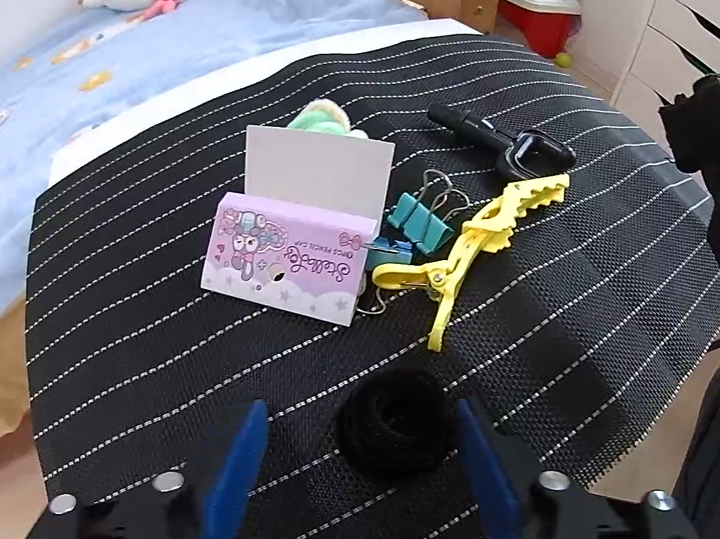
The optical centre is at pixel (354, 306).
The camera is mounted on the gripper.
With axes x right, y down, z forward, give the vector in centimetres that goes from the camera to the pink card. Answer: (-2.9, -2.1, 14.0)
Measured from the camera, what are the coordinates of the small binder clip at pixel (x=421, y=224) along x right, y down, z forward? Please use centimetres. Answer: (2.4, -3.6, 15.3)
